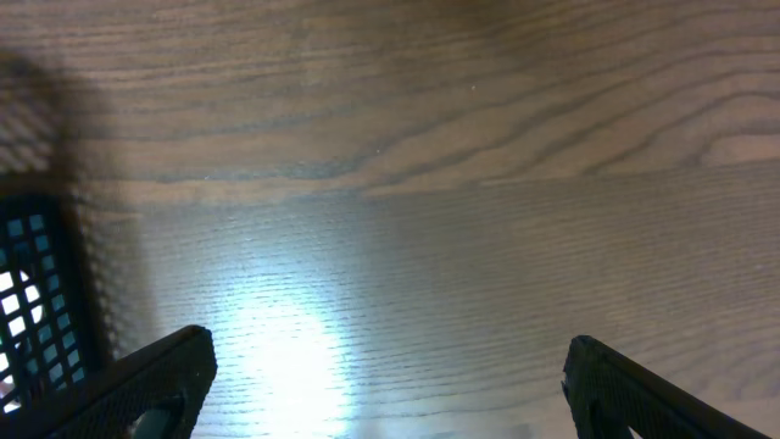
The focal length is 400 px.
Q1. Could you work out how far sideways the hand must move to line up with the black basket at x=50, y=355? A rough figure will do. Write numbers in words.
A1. Left: nineteen centimetres

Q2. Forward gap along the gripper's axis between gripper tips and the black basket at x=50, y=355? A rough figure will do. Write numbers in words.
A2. Ten centimetres

